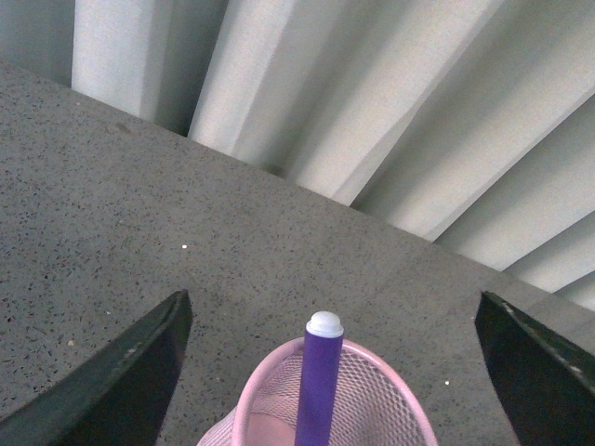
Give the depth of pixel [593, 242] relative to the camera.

Approximately 47.4 cm.

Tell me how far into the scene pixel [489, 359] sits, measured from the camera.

The depth is 9.4 cm.

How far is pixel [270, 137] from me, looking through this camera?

The depth is 40.3 cm.

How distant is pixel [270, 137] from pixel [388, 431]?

Roughly 31.6 cm in a straight line.

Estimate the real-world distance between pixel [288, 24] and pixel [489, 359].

It comes to 28.9 cm.

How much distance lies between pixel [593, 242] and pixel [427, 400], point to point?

The distance is about 35.1 cm.

